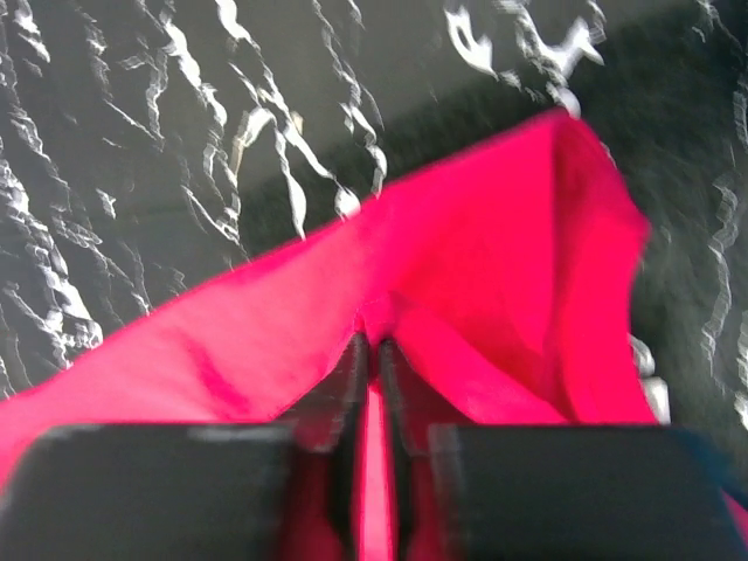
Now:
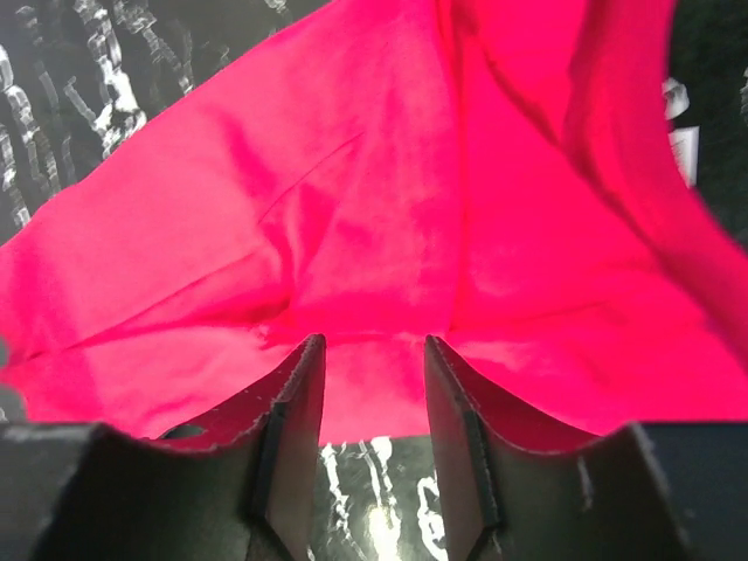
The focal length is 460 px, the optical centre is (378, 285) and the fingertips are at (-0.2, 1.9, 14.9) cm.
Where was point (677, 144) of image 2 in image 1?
[650, 395]
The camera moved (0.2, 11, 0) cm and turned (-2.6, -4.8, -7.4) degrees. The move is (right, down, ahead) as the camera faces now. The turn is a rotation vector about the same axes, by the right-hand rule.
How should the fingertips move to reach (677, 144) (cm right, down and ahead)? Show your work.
Same point in image 1: (650, 395)
Lens distortion: small
Corrected for the turn = (650, 395) rotated by (2.6, 4.8, 7.4) degrees = (685, 416)
Parallax in y = 416 − 144 = 272 px
Pixels from centre = 416 − 285 = 131 px
Depth = (focal length × move down − pixels from centre × move ahead) / parallax = (460 × 11 − 131 × 0) / 272 = (5060 − 0) / 272 = 5060 / 272 = 18.6 cm
Right of the camera ≈ 12.3 cm
Down from the camera ≈ -5.8 cm
Offset = (right, down, depth) − fingertips = (12.3, -5.8, 18.6) − (-0.2, 1.9, 14.9) = (12.5, -7.7, 3.7) cm
Would closing now pinch that exact spot? no
